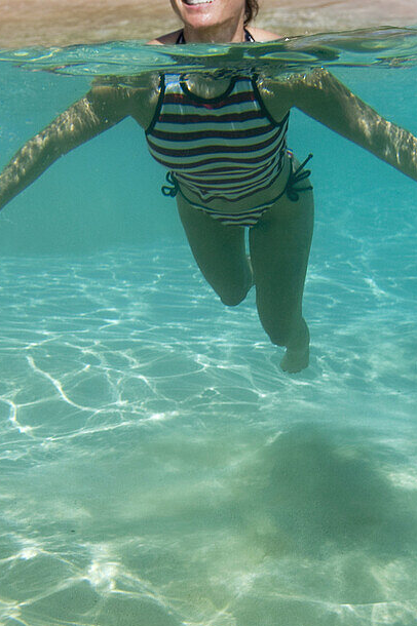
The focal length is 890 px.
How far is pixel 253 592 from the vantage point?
433cm

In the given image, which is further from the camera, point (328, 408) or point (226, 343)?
point (226, 343)

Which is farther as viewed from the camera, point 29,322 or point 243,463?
point 29,322

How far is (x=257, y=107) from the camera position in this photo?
12.7 ft

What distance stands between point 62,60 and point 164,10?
3.75m

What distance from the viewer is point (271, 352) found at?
8.94 metres

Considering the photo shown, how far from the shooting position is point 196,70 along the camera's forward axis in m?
4.31

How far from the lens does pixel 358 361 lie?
28.9 feet

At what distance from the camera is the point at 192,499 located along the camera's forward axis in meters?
5.37

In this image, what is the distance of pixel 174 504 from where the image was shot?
209 inches

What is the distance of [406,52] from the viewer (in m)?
11.4

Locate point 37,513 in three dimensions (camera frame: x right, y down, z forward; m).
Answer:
(-0.98, 1.15, 5.22)

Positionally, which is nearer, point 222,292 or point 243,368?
point 222,292

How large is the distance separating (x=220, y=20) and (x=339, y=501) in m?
2.87

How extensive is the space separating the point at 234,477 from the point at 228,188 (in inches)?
85.7

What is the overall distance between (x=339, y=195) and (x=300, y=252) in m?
32.5

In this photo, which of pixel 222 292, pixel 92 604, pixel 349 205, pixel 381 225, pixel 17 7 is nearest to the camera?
pixel 92 604

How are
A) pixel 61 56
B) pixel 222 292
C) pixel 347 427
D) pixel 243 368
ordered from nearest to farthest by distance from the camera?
pixel 222 292
pixel 347 427
pixel 243 368
pixel 61 56

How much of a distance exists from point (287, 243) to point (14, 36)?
845 centimetres

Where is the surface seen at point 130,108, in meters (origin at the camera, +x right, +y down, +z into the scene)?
(-0.37, -0.96, 4.12)

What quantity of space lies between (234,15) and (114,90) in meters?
0.65

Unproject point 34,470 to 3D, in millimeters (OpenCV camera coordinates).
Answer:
(-1138, 1024, 5920)

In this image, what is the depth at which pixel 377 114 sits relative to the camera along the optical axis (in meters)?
4.00
